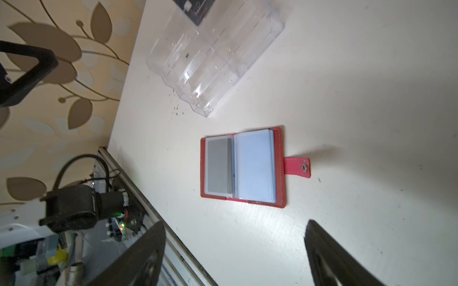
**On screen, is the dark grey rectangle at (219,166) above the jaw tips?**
Yes.

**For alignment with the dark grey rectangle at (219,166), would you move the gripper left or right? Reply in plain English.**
To grasp the dark grey rectangle at (219,166), the jaws have to slide left.

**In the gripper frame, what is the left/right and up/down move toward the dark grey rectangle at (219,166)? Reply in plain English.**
Aligning the claw with the dark grey rectangle at (219,166) in gripper coordinates takes 0.9 in to the left and 2.8 in down.

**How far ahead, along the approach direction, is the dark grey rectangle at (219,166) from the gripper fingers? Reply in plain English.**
The forward distance from the fingertips along the gripper's axis to the dark grey rectangle at (219,166) is 6.5 in.

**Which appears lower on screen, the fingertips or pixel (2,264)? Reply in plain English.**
In the image, pixel (2,264) appears lower than the fingertips.

